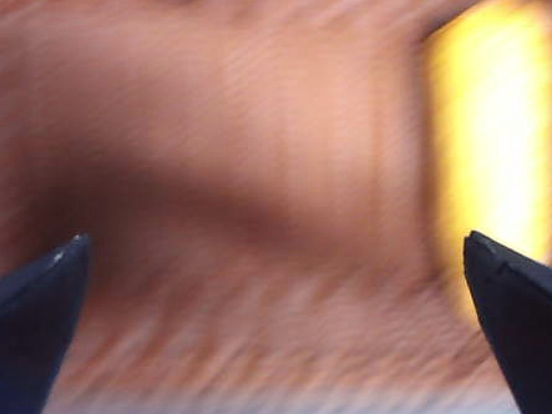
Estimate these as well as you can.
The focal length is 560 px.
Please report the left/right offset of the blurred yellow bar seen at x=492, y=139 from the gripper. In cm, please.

right 9.0cm

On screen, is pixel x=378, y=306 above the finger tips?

no

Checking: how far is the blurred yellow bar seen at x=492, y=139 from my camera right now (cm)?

23.6cm

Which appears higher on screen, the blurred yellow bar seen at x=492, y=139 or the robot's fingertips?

the blurred yellow bar seen at x=492, y=139

